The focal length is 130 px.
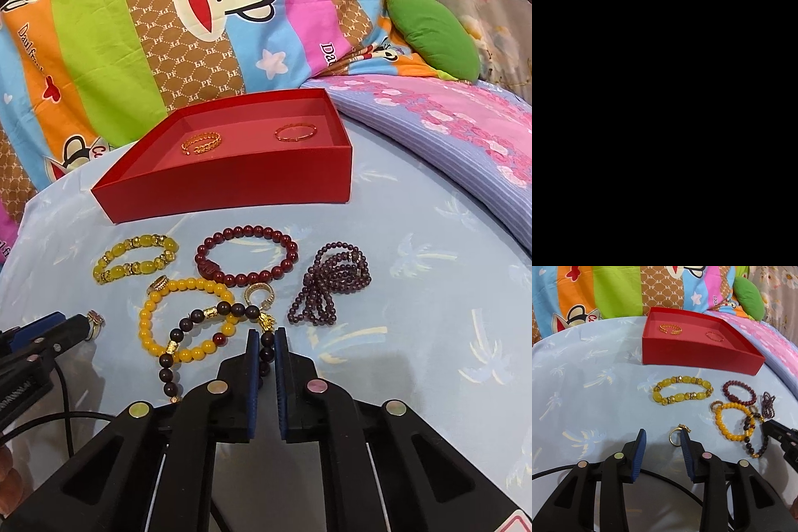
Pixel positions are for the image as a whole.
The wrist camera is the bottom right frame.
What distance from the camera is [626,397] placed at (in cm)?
15.8

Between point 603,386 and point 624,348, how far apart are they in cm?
10.4

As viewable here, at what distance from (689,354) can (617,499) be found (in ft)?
0.638

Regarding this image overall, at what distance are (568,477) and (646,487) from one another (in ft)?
0.243

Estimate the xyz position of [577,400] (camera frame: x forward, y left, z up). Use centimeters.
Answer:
(14.6, 12.3, -0.2)

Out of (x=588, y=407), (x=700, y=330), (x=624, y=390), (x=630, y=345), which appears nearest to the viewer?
(x=588, y=407)

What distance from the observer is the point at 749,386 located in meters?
0.191

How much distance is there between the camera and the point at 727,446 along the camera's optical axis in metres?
0.129

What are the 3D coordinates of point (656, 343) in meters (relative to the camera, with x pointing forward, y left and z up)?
(0.167, 0.012, 0.080)

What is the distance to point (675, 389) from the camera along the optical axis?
174mm

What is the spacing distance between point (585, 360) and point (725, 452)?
0.274 meters

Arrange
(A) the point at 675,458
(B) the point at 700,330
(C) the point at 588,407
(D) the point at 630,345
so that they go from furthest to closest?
1. (B) the point at 700,330
2. (D) the point at 630,345
3. (C) the point at 588,407
4. (A) the point at 675,458

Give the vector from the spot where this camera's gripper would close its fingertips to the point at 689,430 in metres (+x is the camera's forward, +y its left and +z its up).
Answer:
(0.007, -0.030, 0.000)

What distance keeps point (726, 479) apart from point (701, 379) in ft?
0.480

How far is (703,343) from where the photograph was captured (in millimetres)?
169

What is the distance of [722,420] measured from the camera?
0.491ft

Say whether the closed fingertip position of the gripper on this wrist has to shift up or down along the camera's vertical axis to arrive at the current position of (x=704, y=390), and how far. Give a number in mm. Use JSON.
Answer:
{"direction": "up", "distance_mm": 47}

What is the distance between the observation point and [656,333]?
276 millimetres

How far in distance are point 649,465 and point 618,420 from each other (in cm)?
6.2

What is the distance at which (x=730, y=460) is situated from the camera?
0.388ft

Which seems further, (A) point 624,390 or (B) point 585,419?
(A) point 624,390

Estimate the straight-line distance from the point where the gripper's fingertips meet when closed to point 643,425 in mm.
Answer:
23

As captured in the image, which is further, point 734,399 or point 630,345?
point 630,345

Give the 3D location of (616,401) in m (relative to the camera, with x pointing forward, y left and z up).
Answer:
(0.153, 0.062, -0.003)

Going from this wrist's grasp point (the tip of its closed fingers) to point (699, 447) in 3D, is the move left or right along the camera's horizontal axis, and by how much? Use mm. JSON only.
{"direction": "right", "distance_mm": 29}

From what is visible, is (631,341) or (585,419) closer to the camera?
(585,419)

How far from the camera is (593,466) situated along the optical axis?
0.067 metres
